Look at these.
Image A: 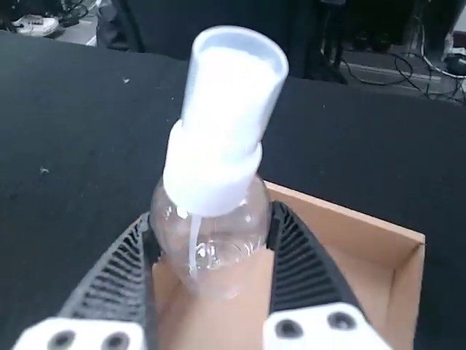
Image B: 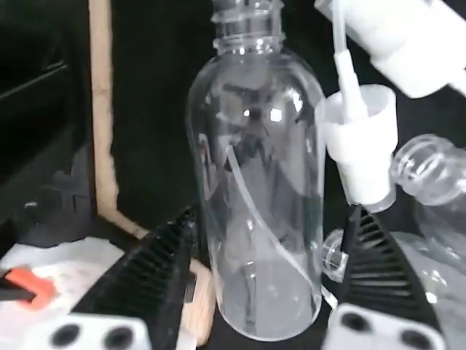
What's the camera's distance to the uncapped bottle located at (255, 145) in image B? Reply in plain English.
9.3 cm.
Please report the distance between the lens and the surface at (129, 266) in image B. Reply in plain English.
Estimated at 10.1 cm.
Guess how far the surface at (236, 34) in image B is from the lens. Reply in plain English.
Close to 8.7 cm.
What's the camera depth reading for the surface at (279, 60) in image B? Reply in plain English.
I'd estimate 8.8 cm.
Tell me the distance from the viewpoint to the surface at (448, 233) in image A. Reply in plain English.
26.1 cm.
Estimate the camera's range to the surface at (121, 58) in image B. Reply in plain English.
Looks like 11.6 cm.
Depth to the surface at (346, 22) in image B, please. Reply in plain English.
9.7 cm from the camera.
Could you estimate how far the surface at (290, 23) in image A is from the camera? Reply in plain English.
It's 66.7 cm away.
